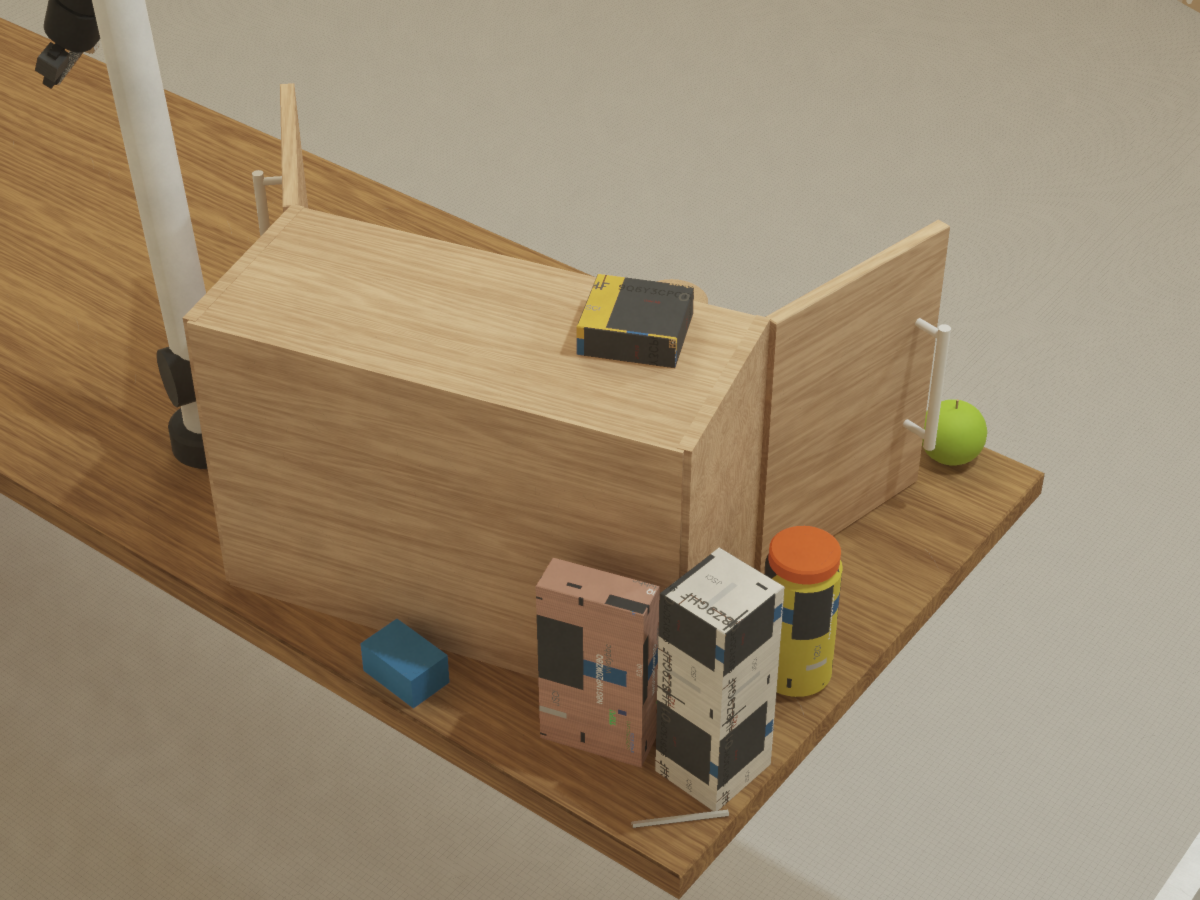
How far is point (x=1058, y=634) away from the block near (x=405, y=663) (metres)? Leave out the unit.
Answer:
1.50
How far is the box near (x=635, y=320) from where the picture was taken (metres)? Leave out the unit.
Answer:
1.63
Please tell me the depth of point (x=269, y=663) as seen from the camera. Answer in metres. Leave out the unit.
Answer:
2.94
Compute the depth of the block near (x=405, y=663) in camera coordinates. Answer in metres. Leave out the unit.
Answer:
1.74
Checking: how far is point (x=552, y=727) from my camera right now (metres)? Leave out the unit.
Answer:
1.71
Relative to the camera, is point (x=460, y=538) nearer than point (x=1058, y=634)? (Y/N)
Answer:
Y
